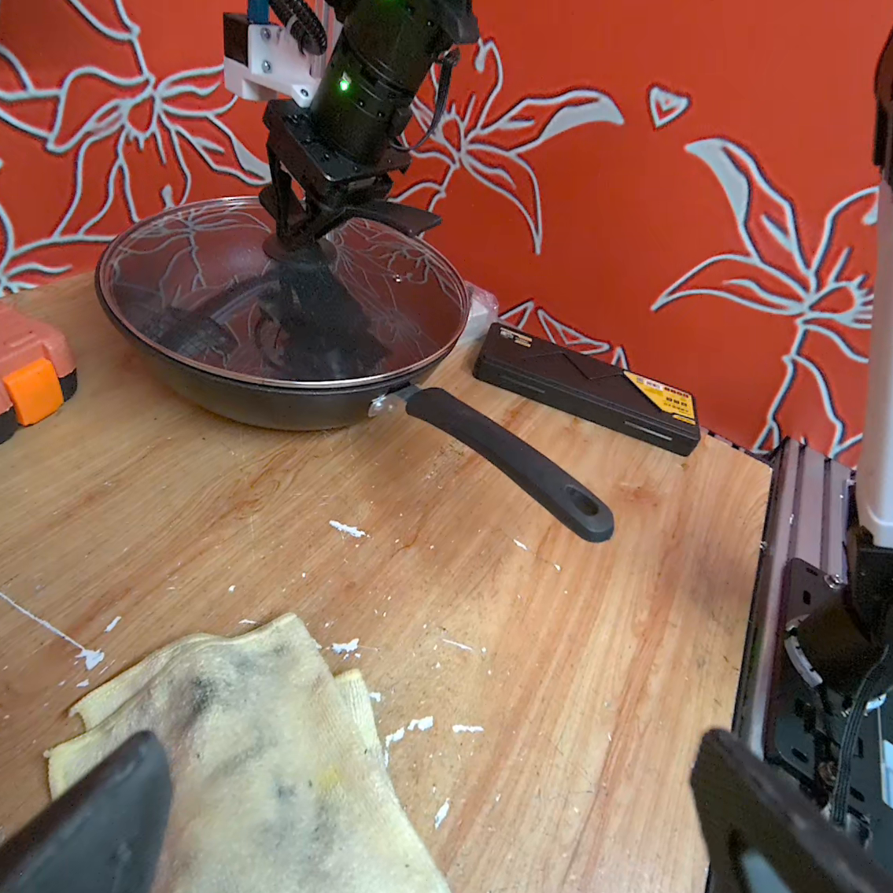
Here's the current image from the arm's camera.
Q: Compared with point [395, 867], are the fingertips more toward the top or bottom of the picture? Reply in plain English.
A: The fingertips are closer to the top edge than point [395, 867].
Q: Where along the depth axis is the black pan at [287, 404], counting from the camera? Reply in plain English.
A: The black pan sits about 0.394 meters away.
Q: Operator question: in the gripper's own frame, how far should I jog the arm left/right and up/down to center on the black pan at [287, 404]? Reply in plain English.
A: It's 0.106 meters to the left and 0.058 meters down in the gripper's frame.
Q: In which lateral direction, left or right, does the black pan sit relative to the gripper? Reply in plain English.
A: Left, no doubt.
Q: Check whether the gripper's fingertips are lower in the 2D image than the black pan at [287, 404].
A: Yes.
